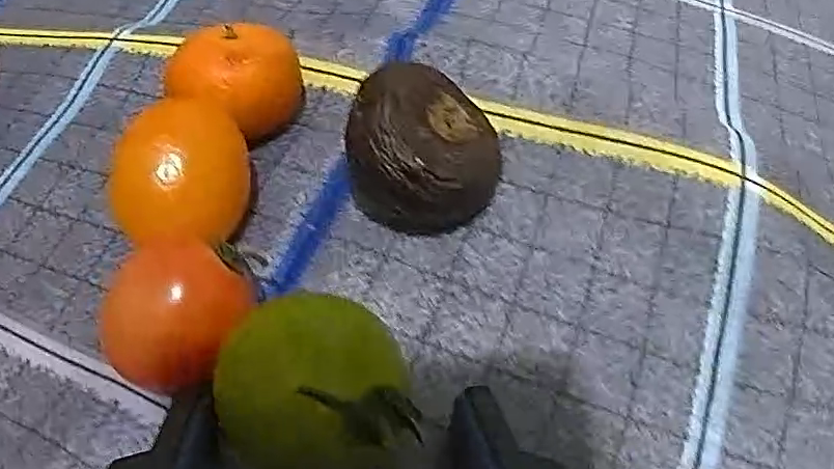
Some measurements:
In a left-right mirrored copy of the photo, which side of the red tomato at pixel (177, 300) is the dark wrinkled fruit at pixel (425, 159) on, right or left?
left
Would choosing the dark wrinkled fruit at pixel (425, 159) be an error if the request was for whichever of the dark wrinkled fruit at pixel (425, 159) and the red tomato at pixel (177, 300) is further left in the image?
yes
